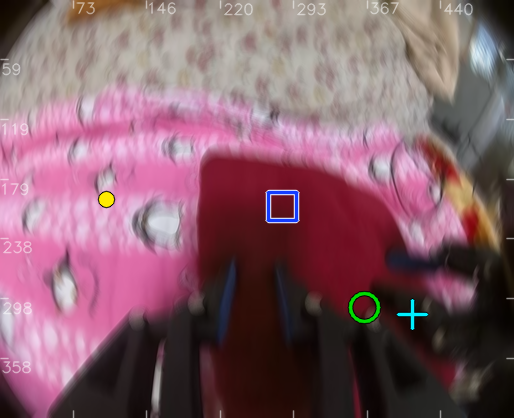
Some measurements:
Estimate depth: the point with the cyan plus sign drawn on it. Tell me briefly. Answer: Depth: 96 millimeters.
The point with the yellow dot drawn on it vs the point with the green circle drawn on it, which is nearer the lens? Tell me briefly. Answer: That would be the point with the green circle drawn on it.
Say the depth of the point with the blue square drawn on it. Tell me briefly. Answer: Depth: 154 millimeters.
